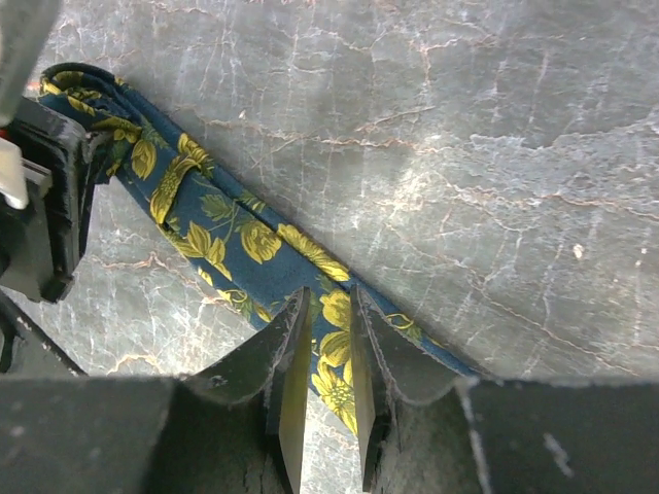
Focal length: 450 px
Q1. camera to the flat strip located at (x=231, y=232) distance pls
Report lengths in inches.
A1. ~8.9 inches

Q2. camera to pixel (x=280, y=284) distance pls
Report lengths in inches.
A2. ~8.5 inches

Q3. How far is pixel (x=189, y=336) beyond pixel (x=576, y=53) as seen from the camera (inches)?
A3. ~4.0 inches

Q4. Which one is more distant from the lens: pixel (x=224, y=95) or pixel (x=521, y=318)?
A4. pixel (x=224, y=95)

